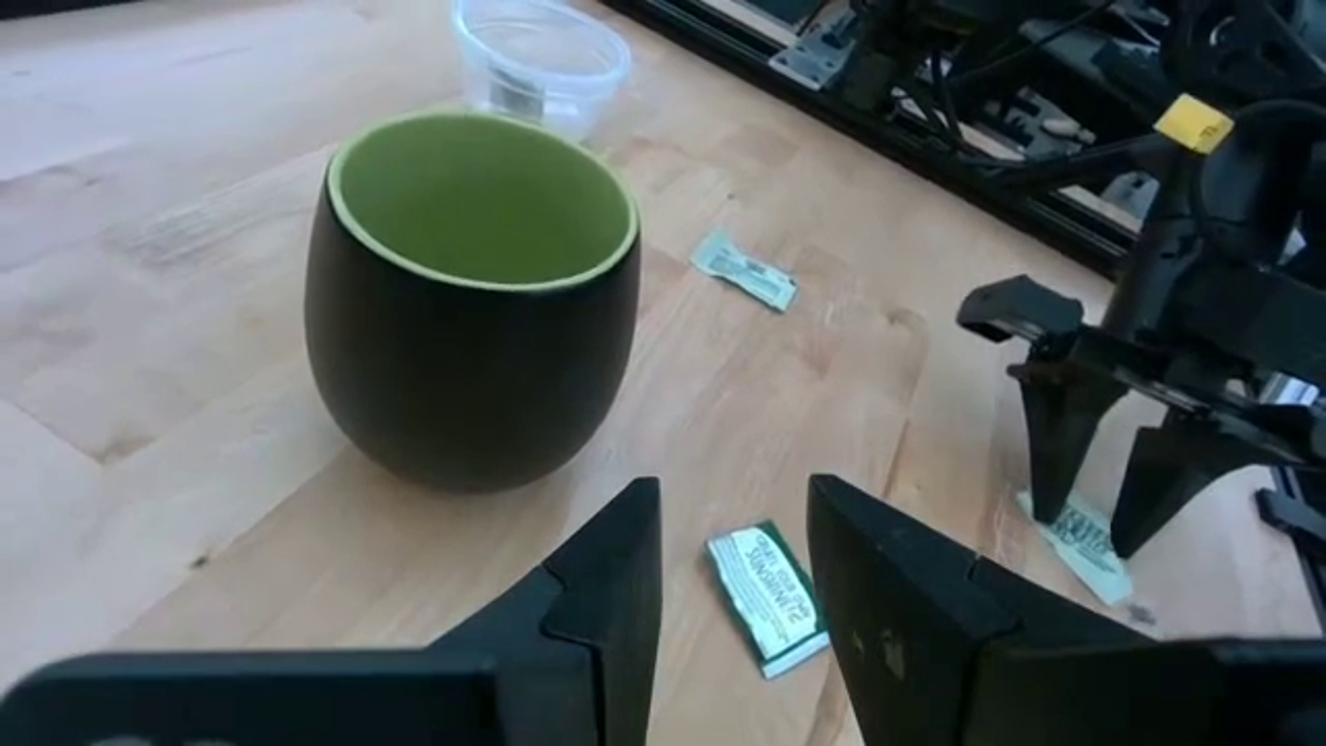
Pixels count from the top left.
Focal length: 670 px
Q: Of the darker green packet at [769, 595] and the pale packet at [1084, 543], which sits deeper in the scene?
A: the pale packet
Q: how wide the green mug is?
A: approximately 94 mm
